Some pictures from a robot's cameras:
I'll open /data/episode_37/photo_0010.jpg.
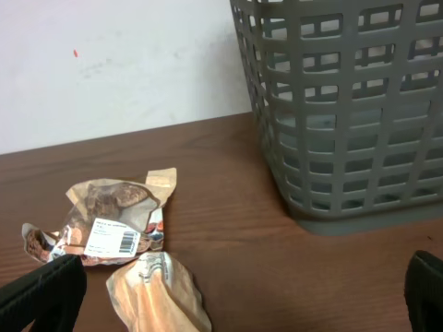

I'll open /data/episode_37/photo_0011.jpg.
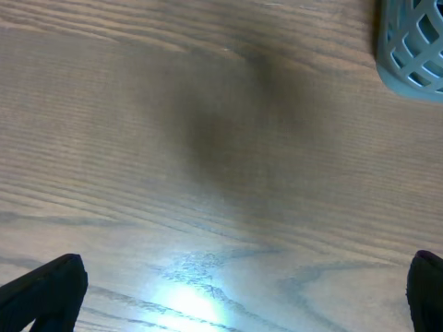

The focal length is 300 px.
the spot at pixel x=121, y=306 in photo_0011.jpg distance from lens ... 27.9 cm
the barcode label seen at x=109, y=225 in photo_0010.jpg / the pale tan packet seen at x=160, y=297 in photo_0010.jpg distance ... 12.6 cm
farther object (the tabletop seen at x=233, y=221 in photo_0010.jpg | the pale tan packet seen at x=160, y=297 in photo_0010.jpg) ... the tabletop
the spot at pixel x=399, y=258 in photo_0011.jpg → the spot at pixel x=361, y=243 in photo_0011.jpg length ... 3.8 cm
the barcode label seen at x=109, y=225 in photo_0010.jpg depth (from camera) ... 31.4 cm
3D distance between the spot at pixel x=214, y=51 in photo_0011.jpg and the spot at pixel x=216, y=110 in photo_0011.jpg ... 6.5 cm
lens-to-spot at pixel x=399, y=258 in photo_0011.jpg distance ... 28.1 cm
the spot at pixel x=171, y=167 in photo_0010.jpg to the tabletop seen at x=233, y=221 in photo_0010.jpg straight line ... 17.3 cm
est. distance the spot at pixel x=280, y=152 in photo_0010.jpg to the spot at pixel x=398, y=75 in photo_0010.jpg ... 11.1 cm
